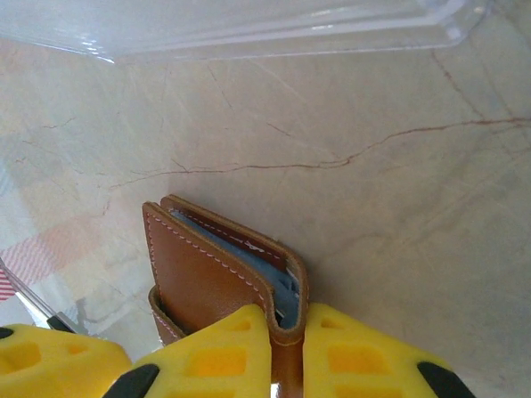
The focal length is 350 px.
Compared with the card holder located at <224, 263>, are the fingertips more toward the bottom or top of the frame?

Bottom.

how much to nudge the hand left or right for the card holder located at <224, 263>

Left: 0.7 inches.

